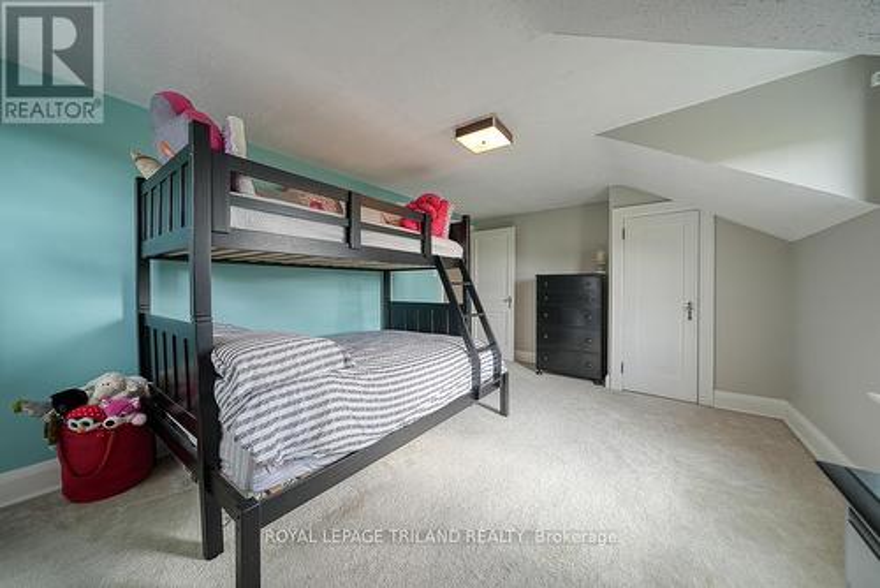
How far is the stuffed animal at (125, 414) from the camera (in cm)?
149.9
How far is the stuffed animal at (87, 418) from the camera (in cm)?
140.2
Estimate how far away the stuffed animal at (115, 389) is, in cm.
155.9
